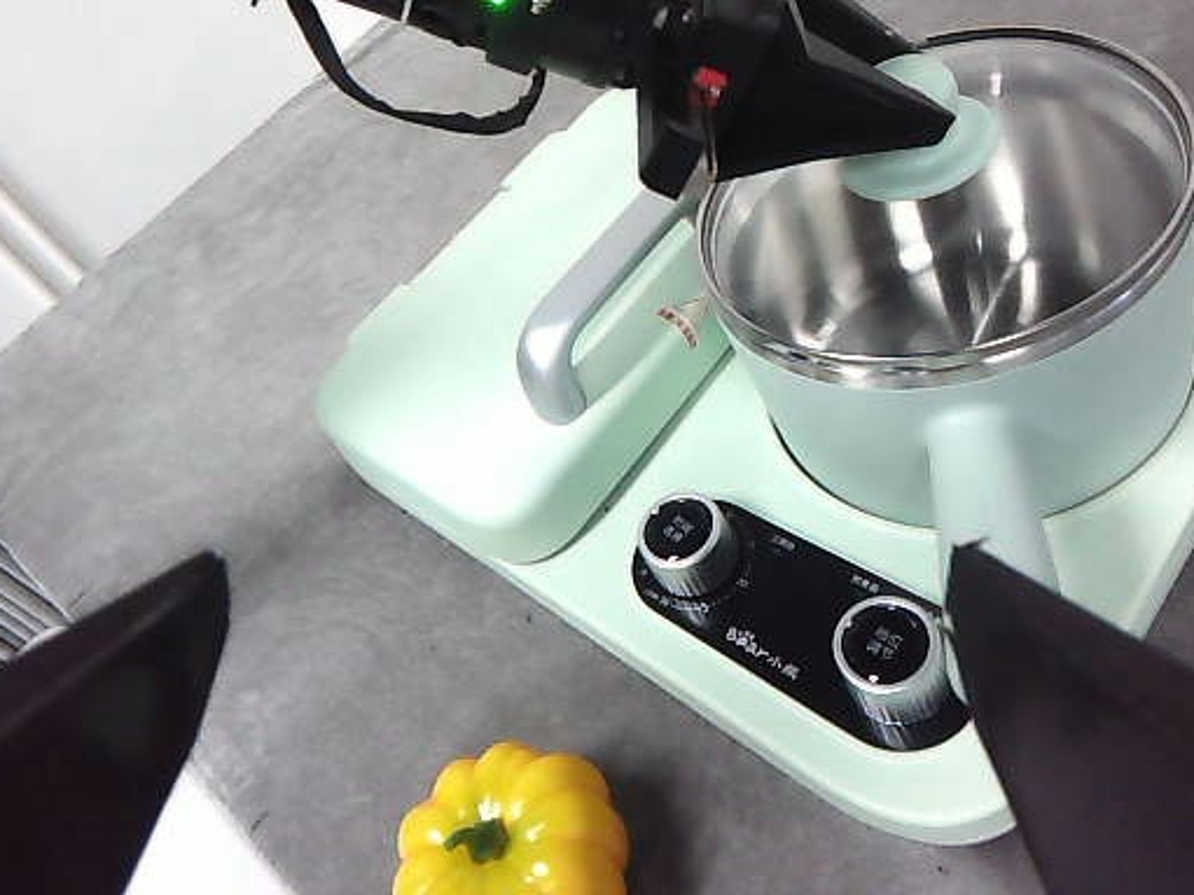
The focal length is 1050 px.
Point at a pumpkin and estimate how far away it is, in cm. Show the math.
Position in the image: (510, 828)
Endpoints: (405, 819), (622, 819)
Size in pixels = 622 - 405 = 217 px
Real size ≈ 7.7 cm
Distance from the camera = focal length * real size / size in pixels = 1050 * 7.7 / 217 = 37.3 cm
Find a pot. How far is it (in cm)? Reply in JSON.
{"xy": [1033, 403], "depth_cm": 31.3}
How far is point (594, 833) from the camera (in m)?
0.35
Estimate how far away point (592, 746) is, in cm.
42.2
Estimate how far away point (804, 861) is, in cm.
36.2
